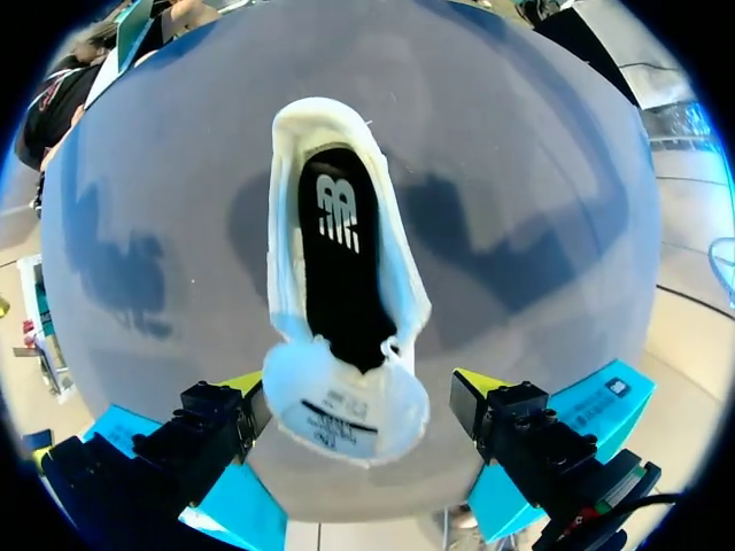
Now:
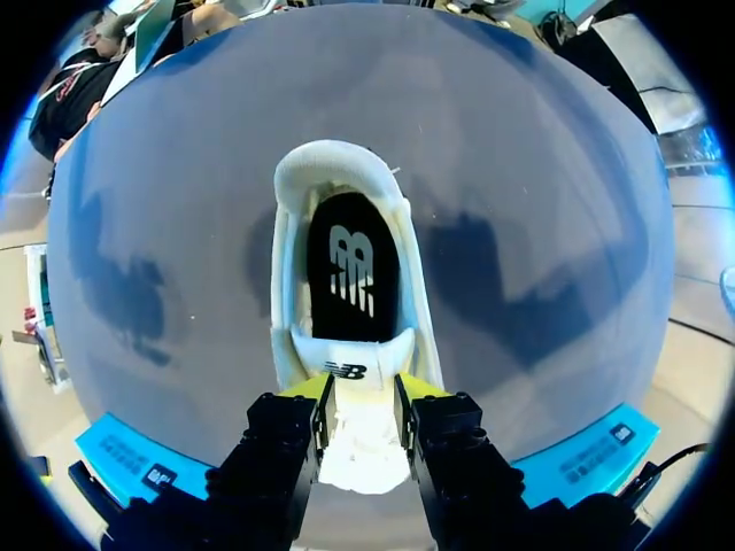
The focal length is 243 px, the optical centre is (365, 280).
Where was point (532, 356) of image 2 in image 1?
[515, 304]
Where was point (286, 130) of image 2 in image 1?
[273, 109]
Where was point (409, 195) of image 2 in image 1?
[384, 152]
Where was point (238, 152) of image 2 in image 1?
[230, 132]
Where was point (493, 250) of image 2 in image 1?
[466, 202]
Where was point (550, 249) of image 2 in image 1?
[523, 202]
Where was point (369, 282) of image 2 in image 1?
[353, 222]
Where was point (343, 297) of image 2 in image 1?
[331, 237]
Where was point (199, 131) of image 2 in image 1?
[192, 117]
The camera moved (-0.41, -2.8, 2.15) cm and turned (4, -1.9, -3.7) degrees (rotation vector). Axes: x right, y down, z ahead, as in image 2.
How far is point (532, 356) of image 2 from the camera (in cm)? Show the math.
In image 1: (515, 304)
Lens distortion: too large to triangulate
Depth by eye ~ 21.0 cm
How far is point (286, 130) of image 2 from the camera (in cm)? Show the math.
In image 1: (273, 109)
Lens distortion: too large to triangulate
Depth by eye ~ 18.0 cm
